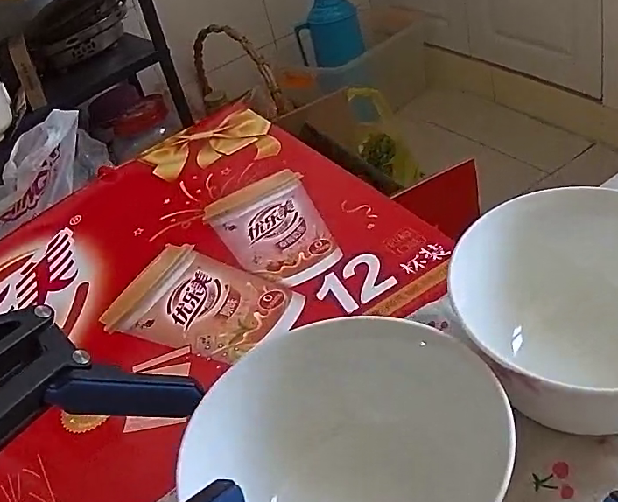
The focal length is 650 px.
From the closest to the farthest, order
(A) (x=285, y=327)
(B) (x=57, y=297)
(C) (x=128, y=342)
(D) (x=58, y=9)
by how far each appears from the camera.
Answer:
(A) (x=285, y=327)
(C) (x=128, y=342)
(B) (x=57, y=297)
(D) (x=58, y=9)

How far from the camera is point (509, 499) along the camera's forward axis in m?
0.216

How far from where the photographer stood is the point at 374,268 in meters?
0.369

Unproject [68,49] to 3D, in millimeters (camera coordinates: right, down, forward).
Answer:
(-486, -408, 1199)

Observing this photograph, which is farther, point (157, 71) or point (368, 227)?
point (157, 71)

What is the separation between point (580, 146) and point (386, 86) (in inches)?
19.09

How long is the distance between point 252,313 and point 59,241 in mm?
208

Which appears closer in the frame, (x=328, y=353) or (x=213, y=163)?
(x=328, y=353)

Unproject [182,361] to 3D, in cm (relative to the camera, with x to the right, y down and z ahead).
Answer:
(-7.1, 5.9, 35.2)

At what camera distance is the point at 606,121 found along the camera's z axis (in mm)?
1277

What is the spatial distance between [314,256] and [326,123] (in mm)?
607

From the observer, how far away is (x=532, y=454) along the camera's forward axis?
22.5cm

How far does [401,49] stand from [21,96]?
2.917 feet

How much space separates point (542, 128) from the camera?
1420 mm

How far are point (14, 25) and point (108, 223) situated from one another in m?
1.010

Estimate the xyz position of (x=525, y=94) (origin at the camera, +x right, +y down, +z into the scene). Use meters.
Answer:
(0.492, -0.380, 1.443)

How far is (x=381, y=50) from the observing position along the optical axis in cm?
147.0

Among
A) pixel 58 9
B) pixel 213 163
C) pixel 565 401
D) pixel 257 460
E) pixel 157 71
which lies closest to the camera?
pixel 565 401

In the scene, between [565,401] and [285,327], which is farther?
[285,327]

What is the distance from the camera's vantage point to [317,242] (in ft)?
1.316

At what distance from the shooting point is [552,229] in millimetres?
259

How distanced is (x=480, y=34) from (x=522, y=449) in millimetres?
1431

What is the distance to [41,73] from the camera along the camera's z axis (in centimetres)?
120.2
